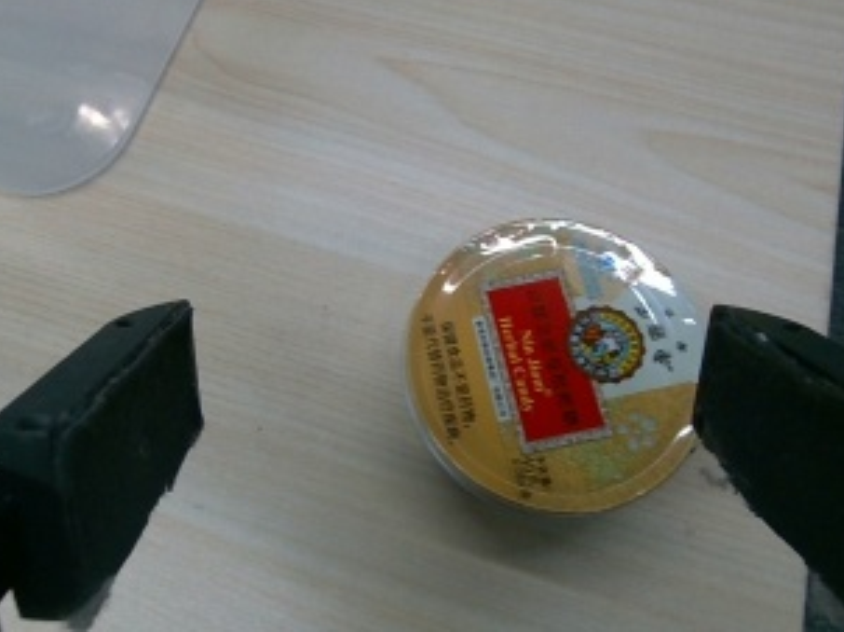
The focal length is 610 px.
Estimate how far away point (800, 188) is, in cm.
17.9
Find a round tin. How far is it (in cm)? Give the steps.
Pixel: (557, 331)
Endpoints: (540, 511), (565, 221)
Size in pixels = √((565 − 540)² + (511 − 221)²) = 291 px
Actual size ≈ 6.9 cm
Depth = focal length × actual size ÷ size in pixels = 610 × 6.9 ÷ 291 = 14.5 cm
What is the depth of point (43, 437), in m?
0.061
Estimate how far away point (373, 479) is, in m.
0.155
